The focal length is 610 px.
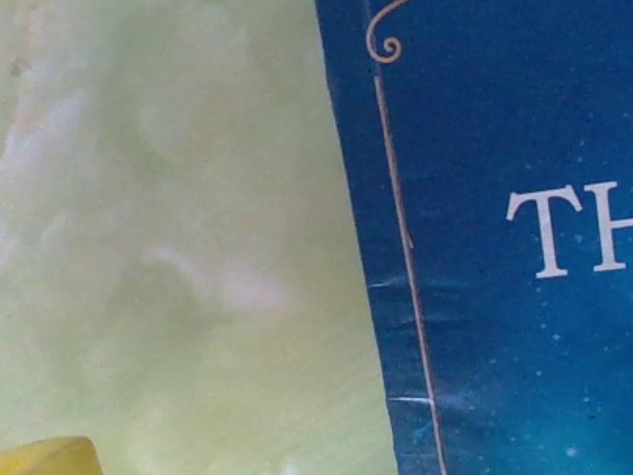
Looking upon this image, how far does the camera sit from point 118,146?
0.368ft

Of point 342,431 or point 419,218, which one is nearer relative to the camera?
point 419,218

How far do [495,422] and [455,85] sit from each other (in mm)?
52

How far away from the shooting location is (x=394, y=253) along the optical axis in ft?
0.304

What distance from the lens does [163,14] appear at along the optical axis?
10.4 cm

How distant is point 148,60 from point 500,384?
79 mm

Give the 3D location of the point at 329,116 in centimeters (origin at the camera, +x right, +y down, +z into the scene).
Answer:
(0.2, -2.0, 10.0)

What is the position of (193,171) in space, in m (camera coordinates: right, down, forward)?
(-0.021, -0.011, 0.109)

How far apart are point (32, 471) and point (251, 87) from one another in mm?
64

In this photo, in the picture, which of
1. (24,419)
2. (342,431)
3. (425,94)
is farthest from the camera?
(24,419)

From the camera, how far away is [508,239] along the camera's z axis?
86 mm

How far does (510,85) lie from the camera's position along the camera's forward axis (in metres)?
0.081

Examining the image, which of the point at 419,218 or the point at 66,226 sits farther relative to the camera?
the point at 66,226

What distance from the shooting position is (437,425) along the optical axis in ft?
0.321

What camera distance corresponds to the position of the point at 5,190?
0.397 feet

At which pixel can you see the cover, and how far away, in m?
(619, 234), 0.082 m

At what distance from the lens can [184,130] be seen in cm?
10.8

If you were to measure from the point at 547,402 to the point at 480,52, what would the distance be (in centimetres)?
5.3
